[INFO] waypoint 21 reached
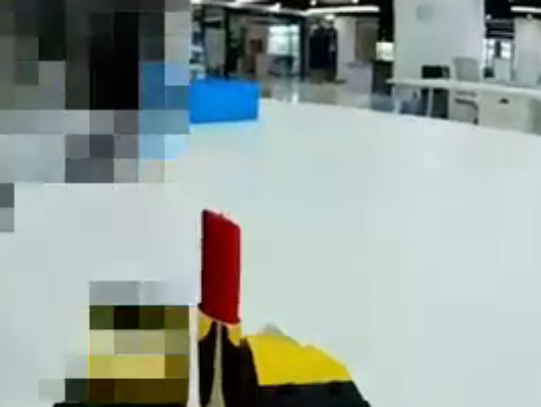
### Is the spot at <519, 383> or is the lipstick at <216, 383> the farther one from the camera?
spot at <519, 383>

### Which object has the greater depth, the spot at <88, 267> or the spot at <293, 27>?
spot at <293, 27>

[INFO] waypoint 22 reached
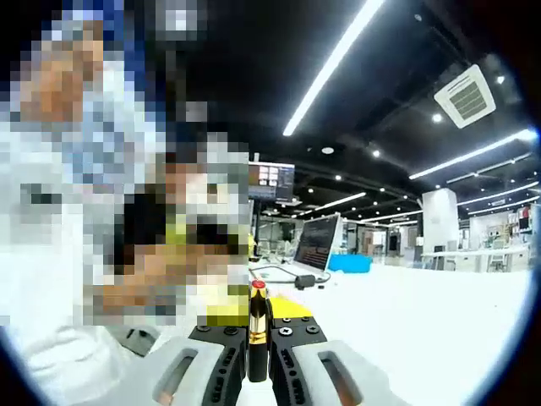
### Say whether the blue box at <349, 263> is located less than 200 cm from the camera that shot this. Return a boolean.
True

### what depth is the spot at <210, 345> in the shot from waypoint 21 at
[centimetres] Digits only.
9.0

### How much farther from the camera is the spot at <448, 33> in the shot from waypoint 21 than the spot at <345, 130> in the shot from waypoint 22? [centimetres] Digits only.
258.8

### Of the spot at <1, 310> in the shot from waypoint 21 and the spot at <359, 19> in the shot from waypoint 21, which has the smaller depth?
spot at <1, 310> in the shot from waypoint 21

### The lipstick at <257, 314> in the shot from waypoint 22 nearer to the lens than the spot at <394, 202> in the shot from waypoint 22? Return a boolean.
True

